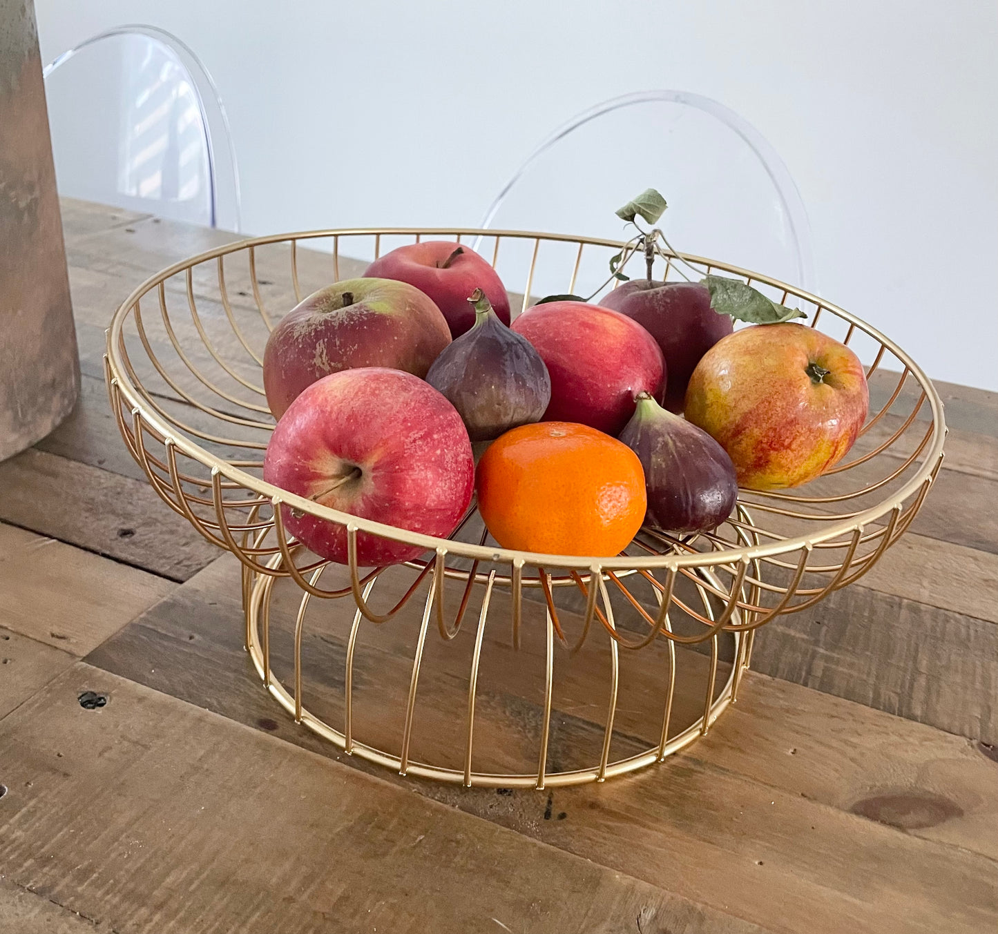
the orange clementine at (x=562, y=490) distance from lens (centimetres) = 50.2
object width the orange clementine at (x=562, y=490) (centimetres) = 6.0
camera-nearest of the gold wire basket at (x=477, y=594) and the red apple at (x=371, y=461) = red apple
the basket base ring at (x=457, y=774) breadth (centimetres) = 17.2
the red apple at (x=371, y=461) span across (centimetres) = 7.3
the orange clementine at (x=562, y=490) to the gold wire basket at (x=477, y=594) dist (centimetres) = 16.9
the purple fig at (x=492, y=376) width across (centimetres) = 5.0
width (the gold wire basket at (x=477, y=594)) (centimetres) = 31.6
